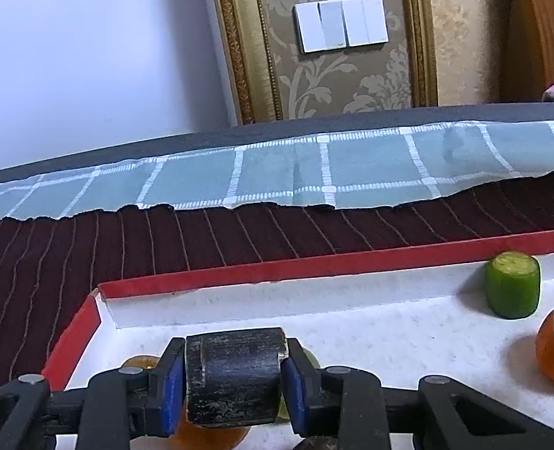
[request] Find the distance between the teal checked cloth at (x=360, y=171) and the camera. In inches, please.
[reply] Approx. 16.7 inches
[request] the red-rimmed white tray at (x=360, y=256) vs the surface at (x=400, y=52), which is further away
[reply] The surface at (x=400, y=52)
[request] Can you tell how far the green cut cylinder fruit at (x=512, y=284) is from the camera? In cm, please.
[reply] Approx. 22.1 centimeters
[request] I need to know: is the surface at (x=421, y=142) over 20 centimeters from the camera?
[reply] Yes
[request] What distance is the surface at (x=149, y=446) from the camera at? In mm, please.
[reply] Approx. 188 millimeters
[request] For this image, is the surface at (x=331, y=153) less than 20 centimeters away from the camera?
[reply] No
